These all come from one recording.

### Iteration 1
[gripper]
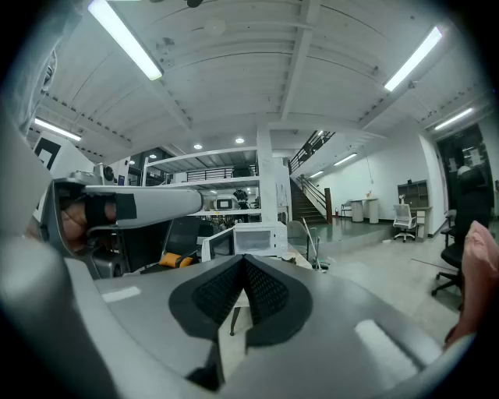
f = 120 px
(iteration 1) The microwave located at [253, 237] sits 114 centimeters from the camera.

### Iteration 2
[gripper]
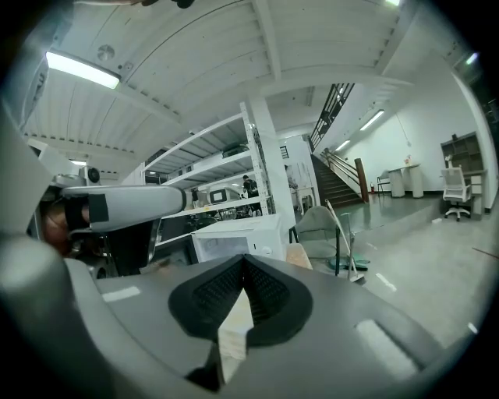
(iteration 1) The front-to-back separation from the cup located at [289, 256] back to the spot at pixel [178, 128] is 144 centimeters.

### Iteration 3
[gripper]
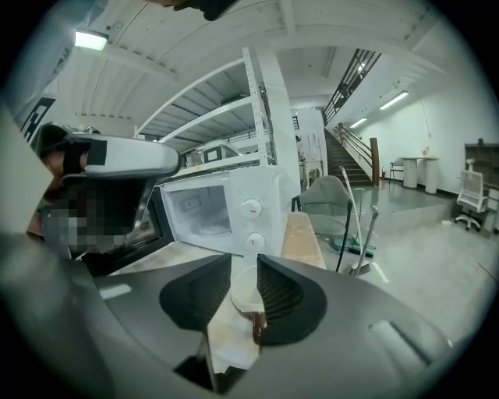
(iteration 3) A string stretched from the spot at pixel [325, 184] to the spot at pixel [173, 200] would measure 121 centimeters.
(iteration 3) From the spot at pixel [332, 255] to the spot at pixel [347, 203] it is 60 centimeters.
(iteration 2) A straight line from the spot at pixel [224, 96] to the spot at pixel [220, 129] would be 106 centimeters long.
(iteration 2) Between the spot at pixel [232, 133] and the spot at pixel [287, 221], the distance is 124 centimeters.
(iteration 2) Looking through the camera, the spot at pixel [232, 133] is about 132 centimeters away.
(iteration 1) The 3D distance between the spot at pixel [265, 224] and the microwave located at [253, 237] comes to 25 centimeters.
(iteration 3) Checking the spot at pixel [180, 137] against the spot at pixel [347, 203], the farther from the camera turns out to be the spot at pixel [180, 137].
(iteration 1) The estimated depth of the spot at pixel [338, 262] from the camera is 153 centimeters.
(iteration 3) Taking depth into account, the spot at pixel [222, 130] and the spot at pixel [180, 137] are 48 centimeters apart.
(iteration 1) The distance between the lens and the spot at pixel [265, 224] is 98 centimeters.
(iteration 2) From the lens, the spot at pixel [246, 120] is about 99 centimeters away.
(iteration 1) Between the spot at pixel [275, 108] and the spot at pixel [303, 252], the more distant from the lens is the spot at pixel [275, 108].
